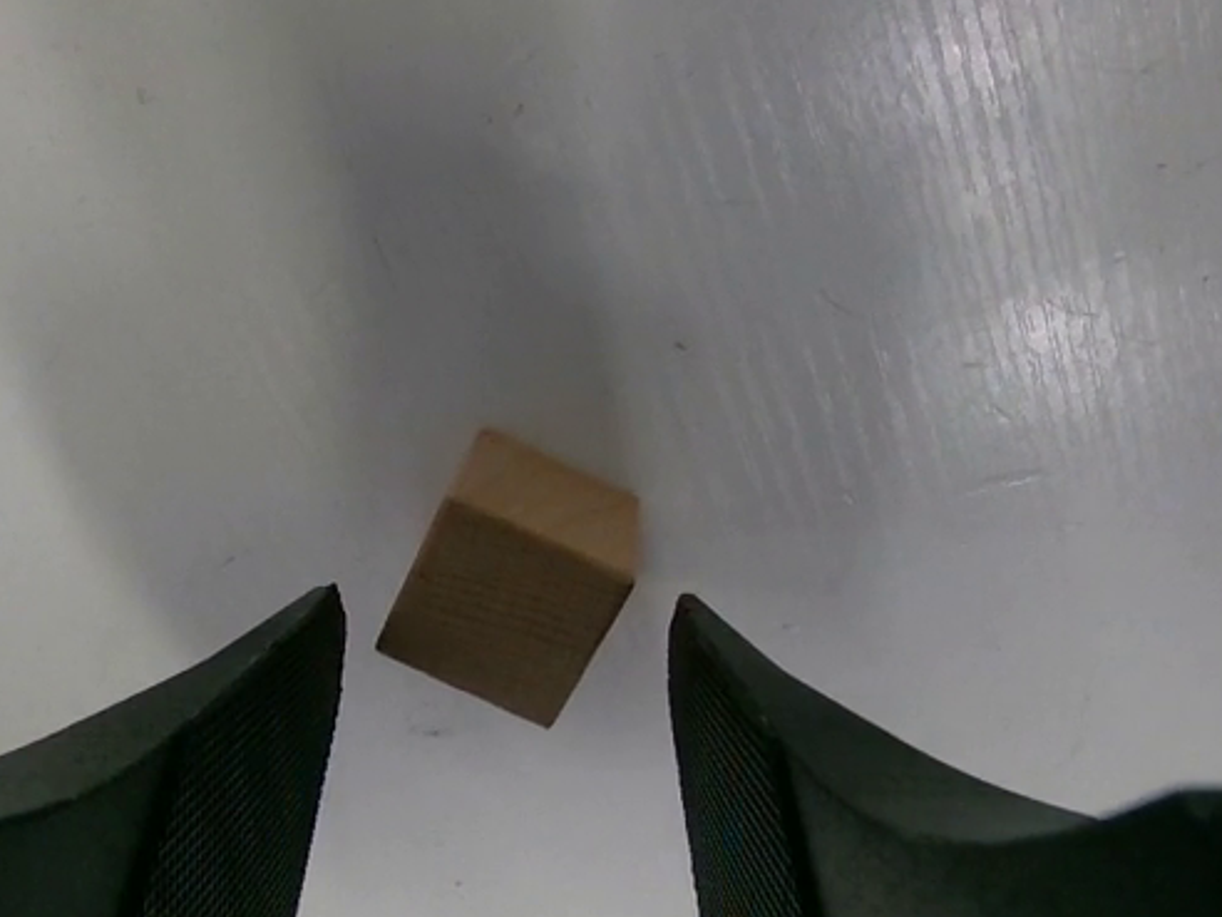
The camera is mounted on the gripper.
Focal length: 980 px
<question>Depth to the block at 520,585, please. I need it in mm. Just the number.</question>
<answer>137</answer>
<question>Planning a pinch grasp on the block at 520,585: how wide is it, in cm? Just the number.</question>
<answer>2.9</answer>
